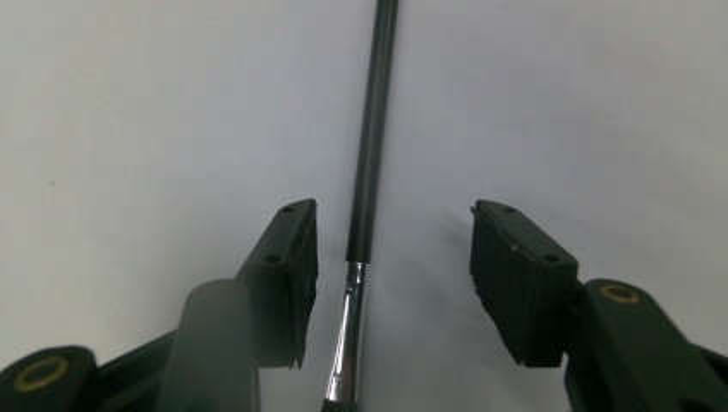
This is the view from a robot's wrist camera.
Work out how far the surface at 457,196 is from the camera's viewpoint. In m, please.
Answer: 0.122 m from the camera.
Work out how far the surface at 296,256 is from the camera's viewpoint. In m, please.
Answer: 0.073 m from the camera.
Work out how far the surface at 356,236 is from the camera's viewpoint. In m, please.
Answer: 0.117 m from the camera.
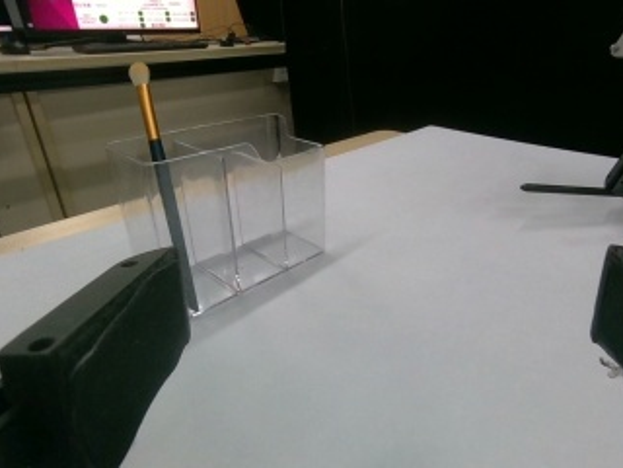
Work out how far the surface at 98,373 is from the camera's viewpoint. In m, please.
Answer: 0.064 m from the camera.
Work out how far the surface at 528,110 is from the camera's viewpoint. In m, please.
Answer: 1.144 m from the camera.
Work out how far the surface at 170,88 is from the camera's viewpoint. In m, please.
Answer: 1.574 m from the camera.
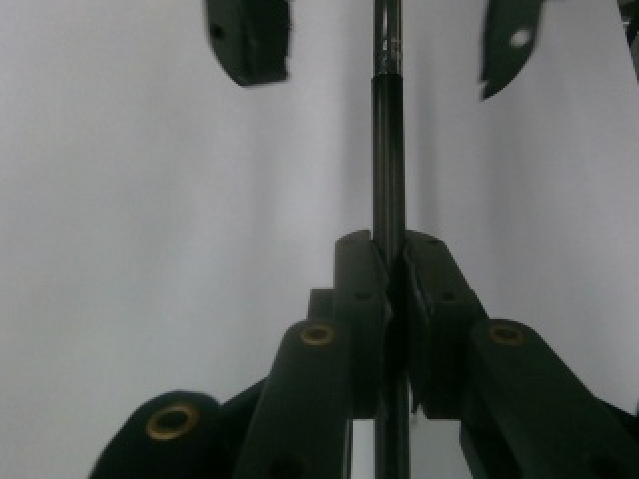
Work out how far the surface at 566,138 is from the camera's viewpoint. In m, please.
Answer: 0.187 m from the camera.
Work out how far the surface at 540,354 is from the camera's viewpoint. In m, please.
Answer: 0.061 m from the camera.
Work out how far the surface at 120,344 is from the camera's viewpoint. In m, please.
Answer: 0.163 m from the camera.
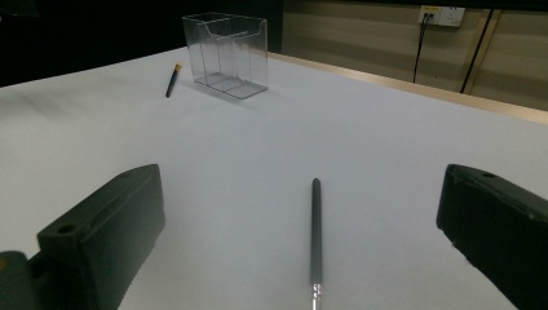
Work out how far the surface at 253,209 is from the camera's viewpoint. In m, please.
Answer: 0.227 m from the camera.
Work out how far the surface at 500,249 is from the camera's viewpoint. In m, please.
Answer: 0.064 m from the camera.
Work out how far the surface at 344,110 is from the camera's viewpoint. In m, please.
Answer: 0.371 m from the camera.
